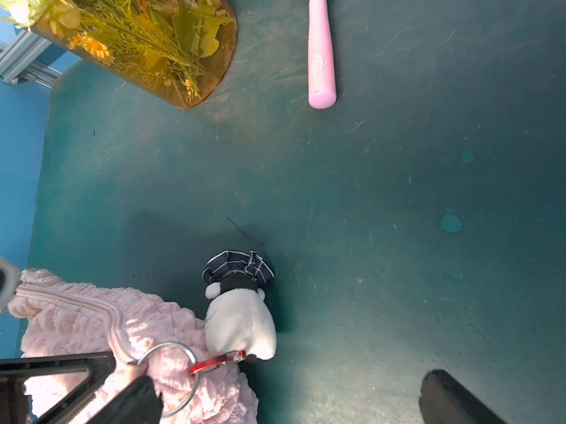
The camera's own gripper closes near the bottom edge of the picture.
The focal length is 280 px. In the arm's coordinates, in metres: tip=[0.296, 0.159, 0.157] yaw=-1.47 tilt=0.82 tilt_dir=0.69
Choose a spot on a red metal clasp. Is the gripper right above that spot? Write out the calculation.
Red metal clasp: pixel (217, 362)
Spot straight below the gripper: (381, 336)
Gap right in the picture ~ -0.105 m
Gap up in the picture ~ -0.017 m
Picture right, in the arm's axes = (cos(yaw), sin(yaw)) = (cos(-1.47), sin(-1.47)) = (0.101, -0.995)
Picture up, in the arm's axes = (-sin(yaw), cos(yaw)) = (0.995, 0.101)
Move = gap right * picture right + gap up * picture up = -0.105 * (0.101, -0.995) + (-0.017) * (0.995, 0.101) = (-0.028, 0.103) m
Target = tip + move = (0.296, 0.159) + (-0.028, 0.103) = (0.268, 0.262) m
Distance to move = sqrt((-0.028)**2 + 0.103**2) = 0.107 m
Lined up (within 0.02 m)? 0.107 >= 0.02, so no
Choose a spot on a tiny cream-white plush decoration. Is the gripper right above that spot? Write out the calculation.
Tiny cream-white plush decoration: pixel (239, 320)
Spot straight below the gripper: (381, 336)
Gap right in the picture ~ -0.096 m
Gap up in the picture ~ 0.011 m
Picture right, in the arm's axes = (cos(yaw), sin(yaw)) = (cos(-1.47), sin(-1.47)) = (0.101, -0.995)
Picture up, in the arm's axes = (-sin(yaw), cos(yaw)) = (0.995, 0.101)
Move = gap right * picture right + gap up * picture up = -0.096 * (0.101, -0.995) + 0.011 * (0.995, 0.101) = (0.001, 0.097) m
Target = tip + move = (0.296, 0.159) + (0.001, 0.097) = (0.297, 0.256) m
Distance to move = sqrt(0.001**2 + 0.097**2) = 0.097 m
Lined up (within 0.02 m)? 0.097 >= 0.02, so no
